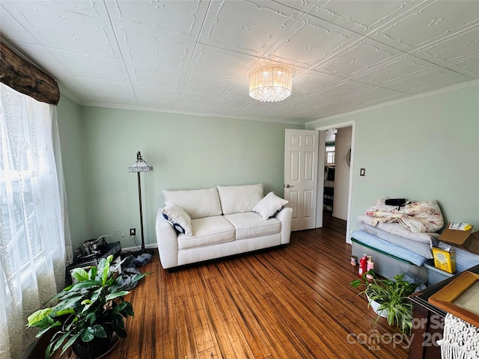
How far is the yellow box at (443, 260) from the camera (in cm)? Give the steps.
Opposite edges: (449, 247), (449, 273)
Actual span ≈ 24.4 cm
Span in pixels = 273 − 247 = 26 px
Focal length ≈ 190 px
Depth = focal length × actual span ÷ span in pixels = 190 × 24.4 ÷ 26 = 178.3 cm
